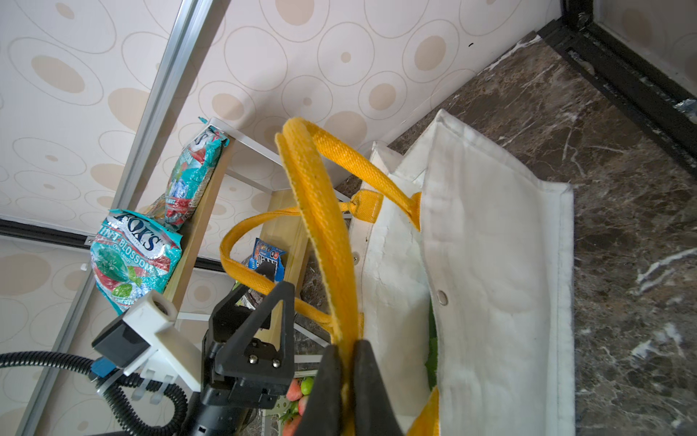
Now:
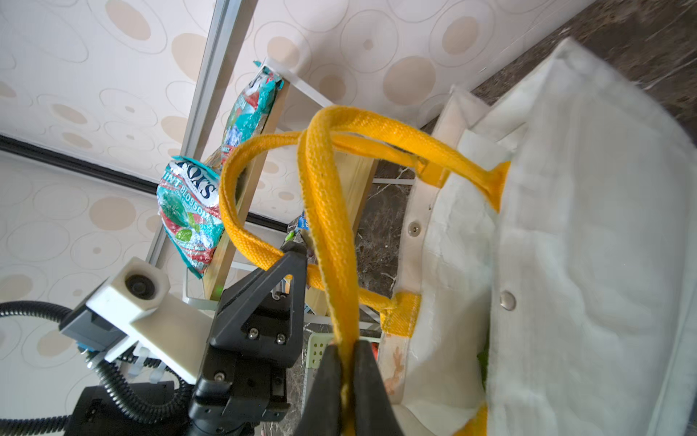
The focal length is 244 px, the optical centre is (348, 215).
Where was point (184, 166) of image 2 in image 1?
[124, 219]
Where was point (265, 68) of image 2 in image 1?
[211, 126]
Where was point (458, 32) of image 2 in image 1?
[380, 94]
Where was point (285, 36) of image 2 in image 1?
[229, 93]
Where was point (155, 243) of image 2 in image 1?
[76, 304]
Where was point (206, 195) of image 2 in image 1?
[149, 247]
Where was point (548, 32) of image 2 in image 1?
[446, 97]
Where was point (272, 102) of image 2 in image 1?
[218, 157]
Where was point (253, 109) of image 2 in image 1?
[199, 164]
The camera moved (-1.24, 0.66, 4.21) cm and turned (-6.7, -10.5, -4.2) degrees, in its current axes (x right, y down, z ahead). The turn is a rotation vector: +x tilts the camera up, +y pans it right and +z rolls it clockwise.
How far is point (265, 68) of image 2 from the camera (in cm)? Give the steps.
Match in image 1: (211, 126)
Lens distortion: small, but non-square pixels can throw off triangulation
Depth by eye ≈ 30.3 cm
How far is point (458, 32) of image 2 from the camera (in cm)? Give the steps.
Match in image 1: (380, 94)
Lens distortion: small, but non-square pixels can throw off triangulation
Depth by eye ≈ 41.0 cm
